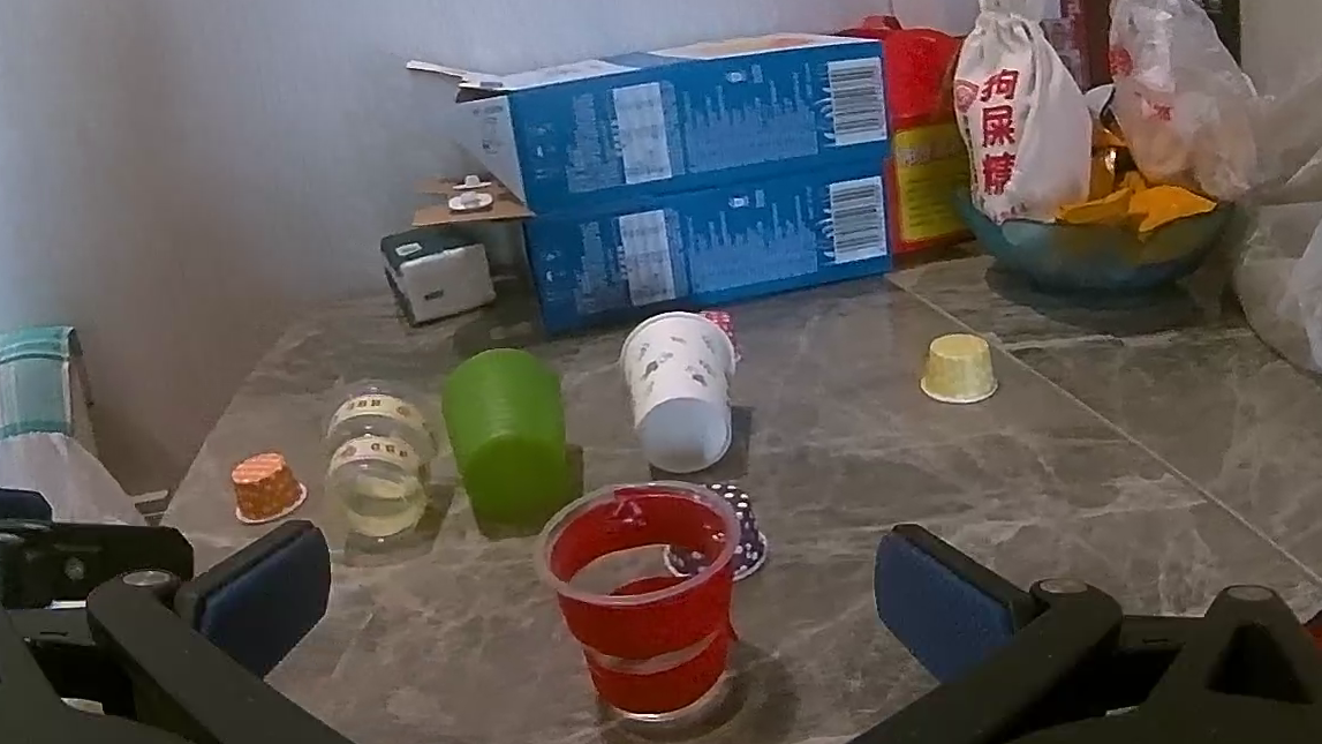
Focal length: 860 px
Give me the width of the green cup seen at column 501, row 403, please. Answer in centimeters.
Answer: 6.1 cm
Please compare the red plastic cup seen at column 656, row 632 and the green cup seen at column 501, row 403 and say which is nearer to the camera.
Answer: the red plastic cup
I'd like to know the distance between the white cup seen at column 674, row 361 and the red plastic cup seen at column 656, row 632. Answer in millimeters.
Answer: 212 mm
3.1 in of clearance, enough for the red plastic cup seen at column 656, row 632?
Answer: yes
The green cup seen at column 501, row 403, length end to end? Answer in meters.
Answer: 0.096 m
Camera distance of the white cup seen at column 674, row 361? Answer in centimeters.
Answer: 46.8 cm
